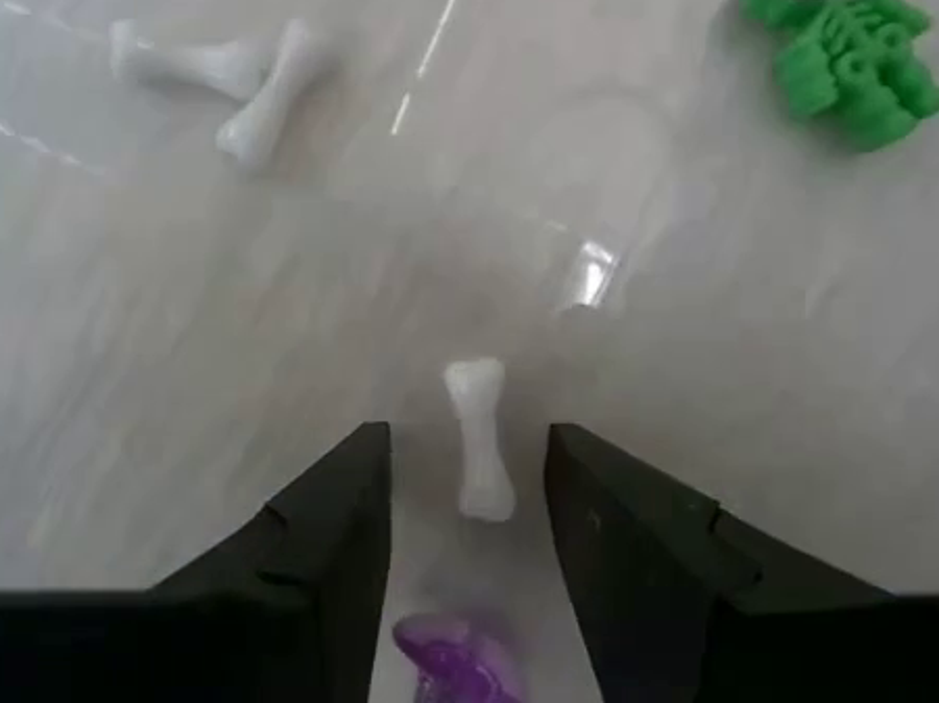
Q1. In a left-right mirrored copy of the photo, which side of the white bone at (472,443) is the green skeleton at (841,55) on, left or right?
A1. Left

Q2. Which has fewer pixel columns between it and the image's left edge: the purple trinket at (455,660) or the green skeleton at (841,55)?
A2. The purple trinket

